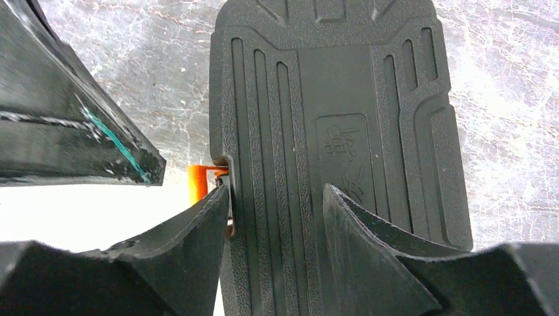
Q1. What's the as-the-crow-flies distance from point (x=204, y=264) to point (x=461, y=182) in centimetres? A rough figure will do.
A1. It comes to 14 centimetres.

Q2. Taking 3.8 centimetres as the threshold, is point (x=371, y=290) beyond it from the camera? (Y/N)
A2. Y

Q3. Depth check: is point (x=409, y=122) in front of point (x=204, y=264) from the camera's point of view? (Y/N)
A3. N

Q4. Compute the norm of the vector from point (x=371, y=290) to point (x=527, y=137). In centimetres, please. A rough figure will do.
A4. I'd say 24 centimetres.

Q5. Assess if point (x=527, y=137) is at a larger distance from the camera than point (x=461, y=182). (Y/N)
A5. Y

